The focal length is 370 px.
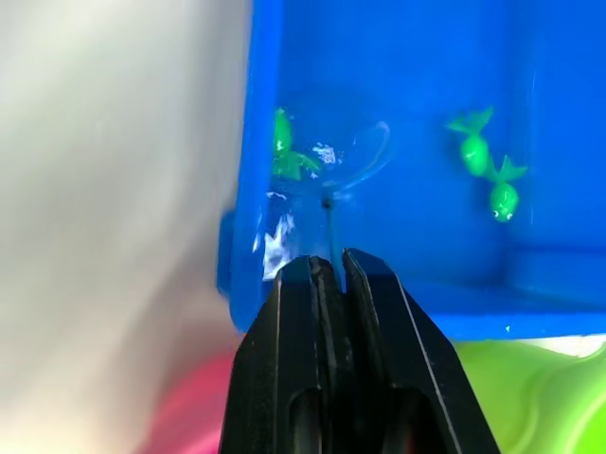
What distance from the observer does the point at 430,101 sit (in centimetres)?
20.9

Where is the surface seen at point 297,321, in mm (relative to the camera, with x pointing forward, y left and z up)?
(64, 1, -17)

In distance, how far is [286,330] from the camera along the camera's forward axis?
0.063 meters

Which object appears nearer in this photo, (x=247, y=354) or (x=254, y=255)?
(x=247, y=354)

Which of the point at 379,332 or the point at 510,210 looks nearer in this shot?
the point at 379,332

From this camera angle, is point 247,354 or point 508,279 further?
point 508,279

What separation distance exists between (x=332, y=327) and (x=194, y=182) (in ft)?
0.503

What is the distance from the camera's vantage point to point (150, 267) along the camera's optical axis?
197 mm

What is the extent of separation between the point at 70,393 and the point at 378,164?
0.200m

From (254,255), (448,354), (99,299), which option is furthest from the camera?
(99,299)

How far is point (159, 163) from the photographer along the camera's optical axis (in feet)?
0.647

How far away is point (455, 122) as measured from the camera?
0.211 m

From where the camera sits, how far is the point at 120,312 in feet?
0.636

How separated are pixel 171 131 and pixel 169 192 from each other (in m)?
0.032

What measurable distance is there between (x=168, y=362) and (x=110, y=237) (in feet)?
0.242

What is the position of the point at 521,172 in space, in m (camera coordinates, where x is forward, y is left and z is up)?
(0.225, -0.133, 0.032)

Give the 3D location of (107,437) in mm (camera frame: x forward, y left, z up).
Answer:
(192, 103, -112)

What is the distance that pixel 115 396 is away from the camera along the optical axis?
0.637 ft

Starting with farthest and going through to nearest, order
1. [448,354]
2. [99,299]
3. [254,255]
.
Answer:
[99,299], [254,255], [448,354]

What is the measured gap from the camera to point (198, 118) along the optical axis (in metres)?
0.200

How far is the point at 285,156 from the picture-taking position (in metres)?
0.190

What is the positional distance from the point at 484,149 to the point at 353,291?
175 mm

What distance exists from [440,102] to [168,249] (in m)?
0.172
